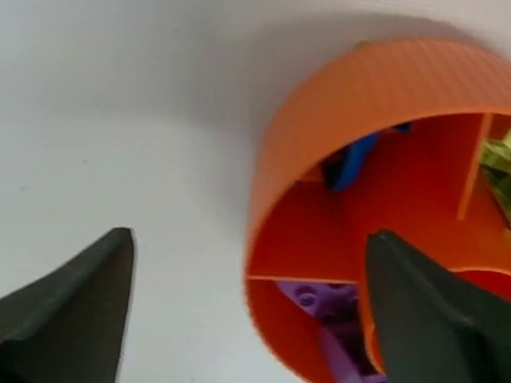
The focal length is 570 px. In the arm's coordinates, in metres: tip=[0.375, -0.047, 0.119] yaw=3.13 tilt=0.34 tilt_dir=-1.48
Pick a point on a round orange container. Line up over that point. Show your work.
Round orange container: at (363, 130)
Going straight down, the gripper lands at: (261, 61)
Error right in the picture ≈ 0.035 m
Error up in the picture ≈ 0.012 m, after correcting for the viewing angle (in raw pixels, the point is below the landing spot)
Picture right, in the arm's axes = (cos(yaw), sin(yaw)) = (cos(3.13), sin(3.13)) = (-1.000, 0.012)
Picture up, in the arm's axes = (-sin(yaw), cos(yaw)) = (-0.012, -1.000)
Move = error right × picture right + error up × picture up = 0.035 × (-1.000, 0.012) + 0.012 × (-0.012, -1.000) = (-0.035, -0.012) m
New position = tip + move = (0.375, -0.047) + (-0.035, -0.012) = (0.340, -0.059) m
Length of the move = √((-0.035)² + (-0.012)²) = 0.037 m
Already lined up (within 0.02 m)? 0.037 ≥ 0.02, so no
